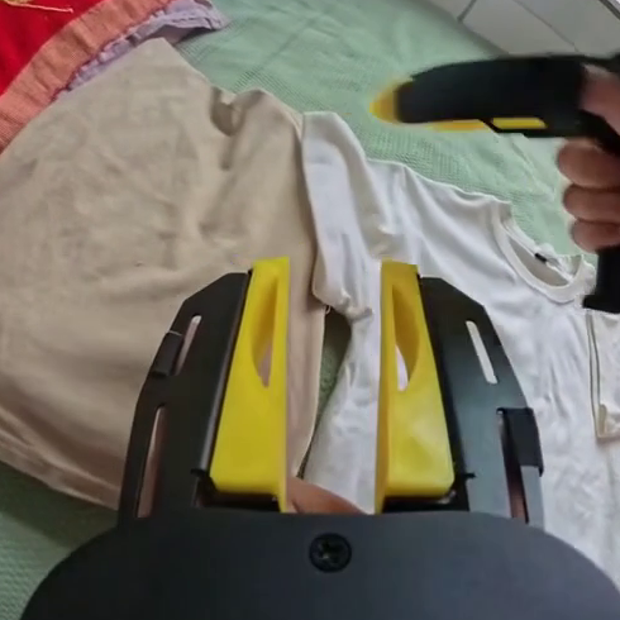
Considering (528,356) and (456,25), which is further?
(456,25)

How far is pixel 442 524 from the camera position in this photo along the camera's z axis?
5.1 centimetres

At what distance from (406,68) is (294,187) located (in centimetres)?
60.2

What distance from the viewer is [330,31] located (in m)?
0.654

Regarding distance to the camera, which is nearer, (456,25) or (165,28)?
(165,28)

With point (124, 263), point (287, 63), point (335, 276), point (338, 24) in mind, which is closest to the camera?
point (124, 263)

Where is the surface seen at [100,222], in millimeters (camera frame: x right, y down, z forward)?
(-158, -63, 237)

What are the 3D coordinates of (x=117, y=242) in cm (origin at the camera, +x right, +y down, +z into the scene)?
(-14.3, -4.8, 23.9)

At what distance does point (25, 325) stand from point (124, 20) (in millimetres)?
460

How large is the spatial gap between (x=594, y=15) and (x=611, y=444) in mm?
1716

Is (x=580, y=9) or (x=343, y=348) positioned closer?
(x=343, y=348)

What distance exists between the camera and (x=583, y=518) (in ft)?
1.174

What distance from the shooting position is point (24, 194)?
0.677 ft

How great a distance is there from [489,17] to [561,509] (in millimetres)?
1759

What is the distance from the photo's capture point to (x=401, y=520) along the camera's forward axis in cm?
5.2

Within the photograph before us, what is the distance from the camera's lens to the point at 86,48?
33.6cm

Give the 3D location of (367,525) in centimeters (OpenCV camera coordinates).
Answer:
(0.9, 3.5, 5.2)

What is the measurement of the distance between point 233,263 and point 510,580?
26.3 cm

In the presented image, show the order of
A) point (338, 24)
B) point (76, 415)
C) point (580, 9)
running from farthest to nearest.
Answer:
point (580, 9), point (338, 24), point (76, 415)

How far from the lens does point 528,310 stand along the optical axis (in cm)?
46.1

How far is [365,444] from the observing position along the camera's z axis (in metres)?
0.313

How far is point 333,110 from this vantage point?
0.516 meters

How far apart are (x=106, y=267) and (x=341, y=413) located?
22.8cm
